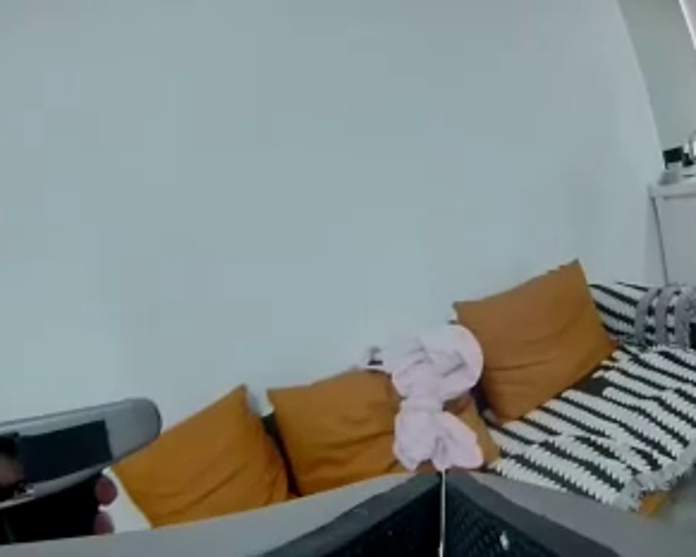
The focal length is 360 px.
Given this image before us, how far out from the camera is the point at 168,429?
90.6 centimetres

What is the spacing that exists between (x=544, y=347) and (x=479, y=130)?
77.1cm

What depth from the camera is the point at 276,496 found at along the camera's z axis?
80.6cm

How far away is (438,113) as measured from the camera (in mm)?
1115

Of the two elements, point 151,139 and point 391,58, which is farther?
point 391,58

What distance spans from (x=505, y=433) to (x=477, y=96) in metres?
1.12

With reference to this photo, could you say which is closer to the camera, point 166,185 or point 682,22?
point 166,185

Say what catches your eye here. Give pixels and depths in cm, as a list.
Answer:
- pink garment (436, 383): 77.5 cm

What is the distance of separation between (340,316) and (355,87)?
689 mm

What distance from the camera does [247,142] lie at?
0.99m

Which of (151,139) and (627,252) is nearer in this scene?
(151,139)

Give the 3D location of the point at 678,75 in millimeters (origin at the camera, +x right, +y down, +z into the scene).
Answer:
(2290, -1591, 1759)

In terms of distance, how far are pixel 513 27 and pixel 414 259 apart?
103.1 cm

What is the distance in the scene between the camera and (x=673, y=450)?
545 millimetres

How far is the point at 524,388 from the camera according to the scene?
914mm

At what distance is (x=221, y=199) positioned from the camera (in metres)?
0.97

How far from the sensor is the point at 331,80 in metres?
1.03

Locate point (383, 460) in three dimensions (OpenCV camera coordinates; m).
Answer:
(0.071, 0.430, 0.797)
